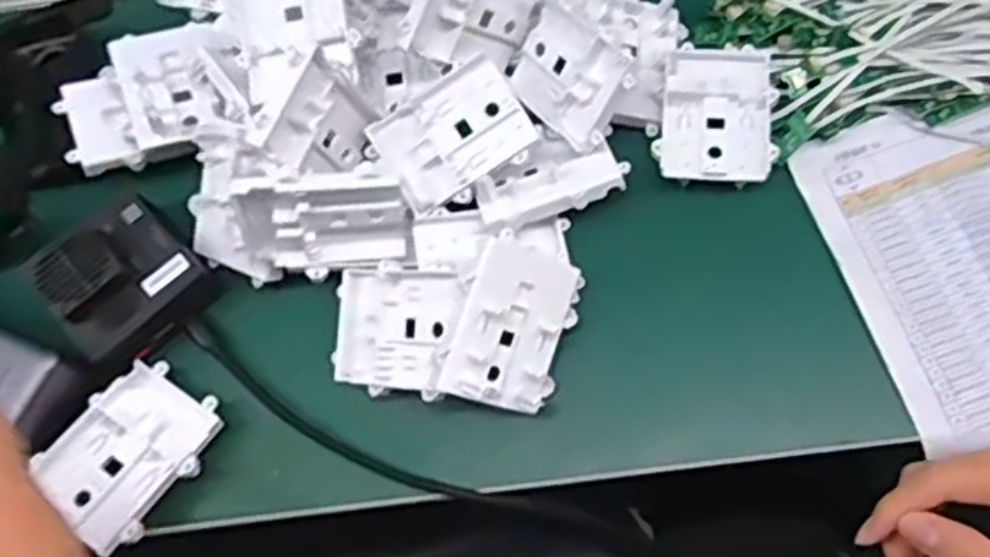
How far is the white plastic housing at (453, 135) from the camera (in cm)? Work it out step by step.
Opposite edges: (392, 173), (514, 95)
Physical size ≈ 8.4 cm
Apparent size = √((514 - 392)² + (173 - 95)²) = 145 px
Focal length ≈ 880 px
Distance = focal length · physical size / apparent size = 880 · 8.4 / 145 = 51.0 cm
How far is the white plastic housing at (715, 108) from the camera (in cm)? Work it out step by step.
Opposite edges: (715, 49), (715, 182)
Physical size ≈ 7.9 cm
Apparent size = 182 - 49 = 133 px
Distance = focal length · physical size / apparent size = 880 · 7.9 / 133 = 52.3 cm
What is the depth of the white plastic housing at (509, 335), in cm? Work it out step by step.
Opposite edges: (539, 247), (484, 405)
Physical size ≈ 8.7 cm
Apparent size = √((539 - 484)² + (405 - 247)²) = 167 px
Distance = focal length · physical size / apparent size = 880 · 8.7 / 167 = 45.8 cm
